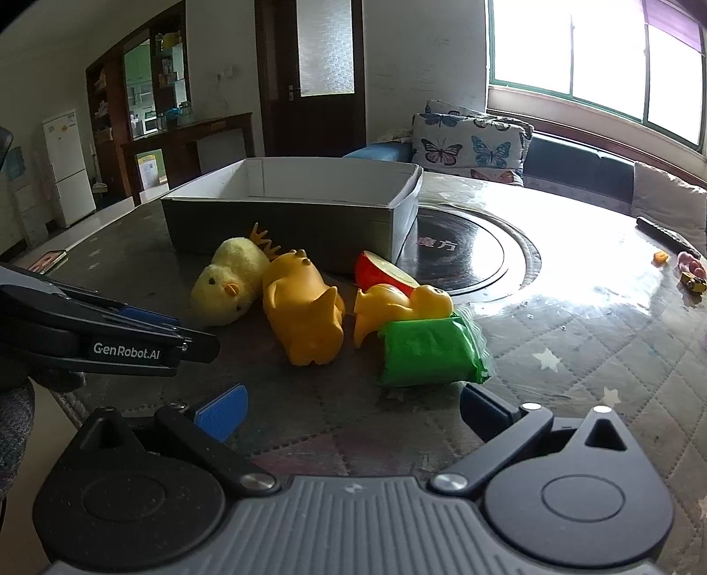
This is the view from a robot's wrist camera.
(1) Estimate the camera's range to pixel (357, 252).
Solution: about 0.30 m
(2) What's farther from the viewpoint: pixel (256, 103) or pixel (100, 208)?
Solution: pixel (100, 208)
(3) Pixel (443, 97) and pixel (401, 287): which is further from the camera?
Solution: pixel (443, 97)
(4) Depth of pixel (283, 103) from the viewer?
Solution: about 2.25 m
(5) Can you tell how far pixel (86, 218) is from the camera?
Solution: about 3.00 m
